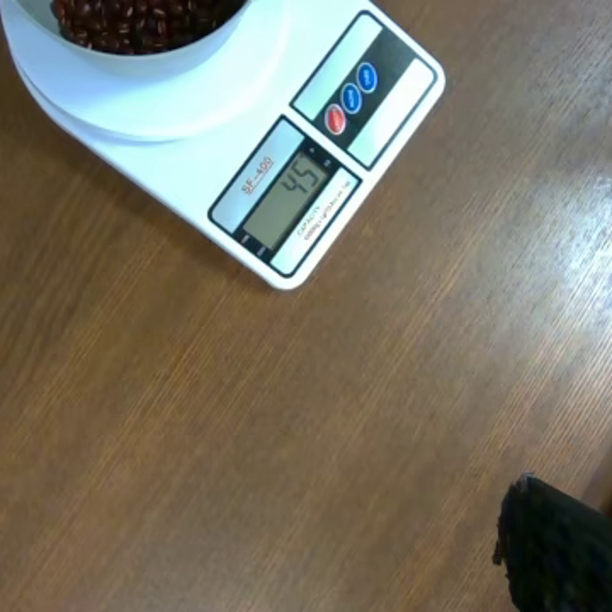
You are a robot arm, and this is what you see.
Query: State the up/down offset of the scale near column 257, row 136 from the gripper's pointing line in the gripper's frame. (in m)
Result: Up: 0.025 meters.
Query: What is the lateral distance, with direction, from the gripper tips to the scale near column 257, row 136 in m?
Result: Right: 0.003 meters.
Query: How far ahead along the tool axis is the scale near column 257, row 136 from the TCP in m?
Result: Roughly 0.226 meters.
